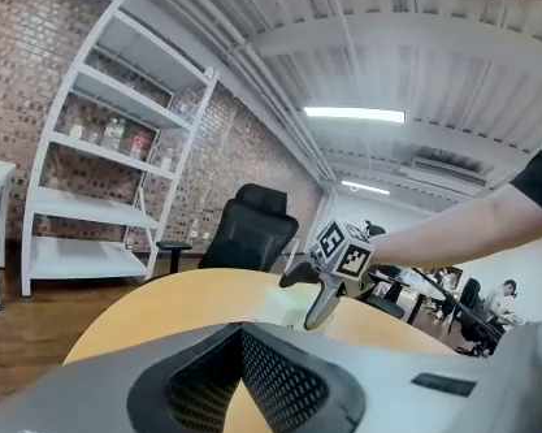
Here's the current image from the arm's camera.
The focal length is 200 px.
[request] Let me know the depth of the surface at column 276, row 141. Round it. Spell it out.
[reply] Three hundred twenty-seven centimetres.
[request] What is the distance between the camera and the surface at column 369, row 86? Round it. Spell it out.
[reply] Two hundred eight centimetres.
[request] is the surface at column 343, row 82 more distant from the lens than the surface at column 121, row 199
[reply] Yes.
